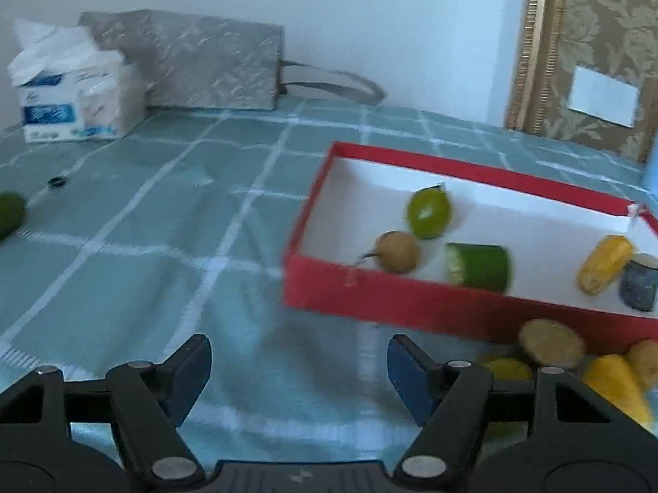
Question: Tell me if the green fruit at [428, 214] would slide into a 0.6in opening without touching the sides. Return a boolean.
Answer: False

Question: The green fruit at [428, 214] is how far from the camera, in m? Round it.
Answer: That's 0.28m.

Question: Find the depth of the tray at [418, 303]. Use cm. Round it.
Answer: Estimated at 20cm.

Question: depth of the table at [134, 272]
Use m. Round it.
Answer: Roughly 0.24m.

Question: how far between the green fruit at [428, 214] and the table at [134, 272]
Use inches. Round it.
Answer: 8in or so.

